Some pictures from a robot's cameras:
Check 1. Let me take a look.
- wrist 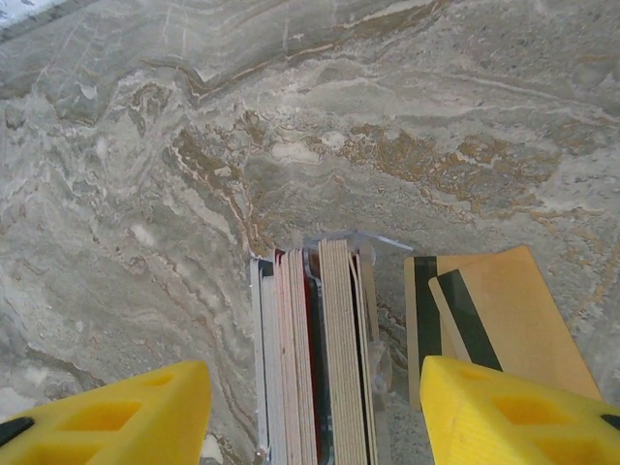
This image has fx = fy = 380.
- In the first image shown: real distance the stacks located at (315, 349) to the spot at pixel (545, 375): 13 cm
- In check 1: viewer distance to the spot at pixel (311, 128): 26 cm
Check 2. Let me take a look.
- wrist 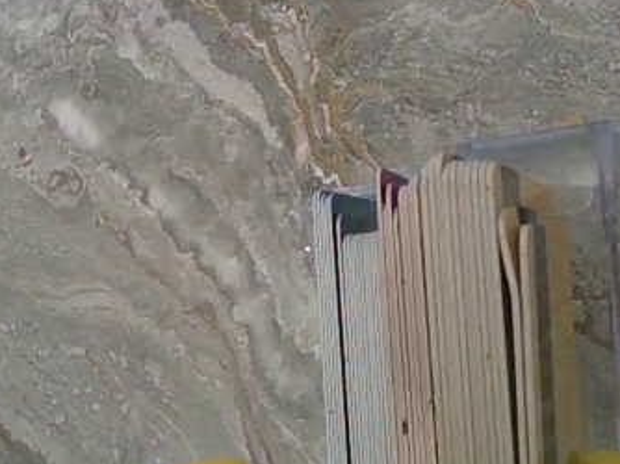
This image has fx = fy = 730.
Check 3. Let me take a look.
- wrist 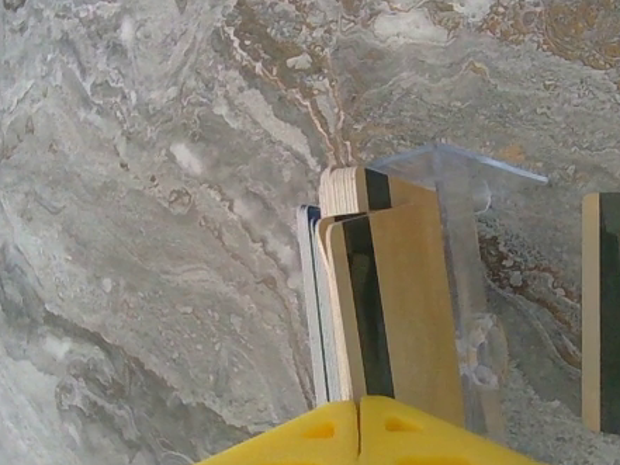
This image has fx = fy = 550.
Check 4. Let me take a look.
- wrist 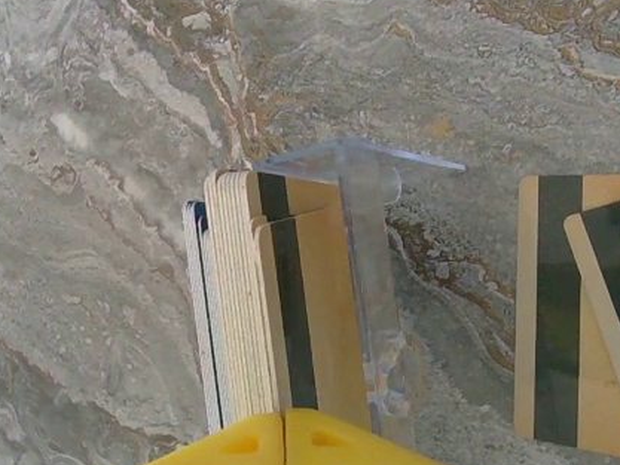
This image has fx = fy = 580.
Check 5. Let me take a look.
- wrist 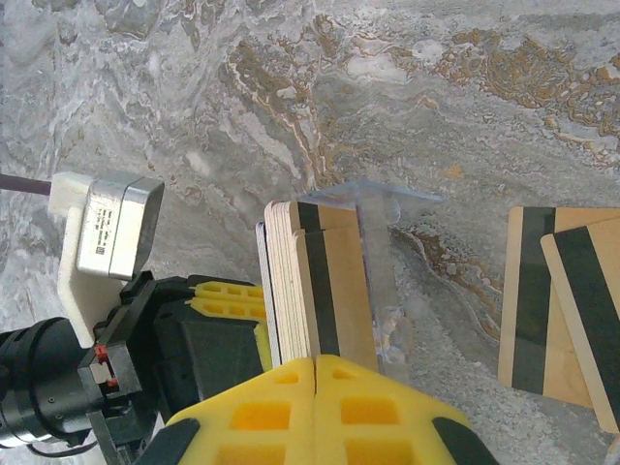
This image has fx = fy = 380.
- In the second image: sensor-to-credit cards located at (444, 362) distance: 9 cm
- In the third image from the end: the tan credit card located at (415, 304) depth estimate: 12 cm
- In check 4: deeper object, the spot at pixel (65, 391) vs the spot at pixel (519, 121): the spot at pixel (65, 391)
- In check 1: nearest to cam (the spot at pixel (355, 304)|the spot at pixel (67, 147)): the spot at pixel (355, 304)
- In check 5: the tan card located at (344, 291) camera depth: 12 cm
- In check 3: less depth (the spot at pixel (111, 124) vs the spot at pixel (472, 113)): the spot at pixel (472, 113)
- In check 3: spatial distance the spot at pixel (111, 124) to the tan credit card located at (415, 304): 32 cm
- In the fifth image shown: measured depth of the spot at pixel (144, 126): 34 cm
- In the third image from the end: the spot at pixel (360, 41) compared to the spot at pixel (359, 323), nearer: the spot at pixel (359, 323)
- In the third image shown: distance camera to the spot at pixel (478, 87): 22 cm
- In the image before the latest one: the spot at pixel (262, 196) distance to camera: 11 cm
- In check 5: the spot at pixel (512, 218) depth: 18 cm
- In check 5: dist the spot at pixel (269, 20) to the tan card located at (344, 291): 22 cm
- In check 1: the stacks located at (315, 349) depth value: 13 cm
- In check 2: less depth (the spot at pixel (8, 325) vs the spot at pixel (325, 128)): the spot at pixel (325, 128)
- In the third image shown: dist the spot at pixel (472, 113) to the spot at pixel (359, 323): 15 cm
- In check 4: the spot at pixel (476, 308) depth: 20 cm
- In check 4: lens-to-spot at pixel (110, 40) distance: 28 cm
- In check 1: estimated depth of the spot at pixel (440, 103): 22 cm
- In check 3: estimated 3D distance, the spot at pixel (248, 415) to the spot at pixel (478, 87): 20 cm
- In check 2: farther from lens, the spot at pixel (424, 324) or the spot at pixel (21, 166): the spot at pixel (21, 166)
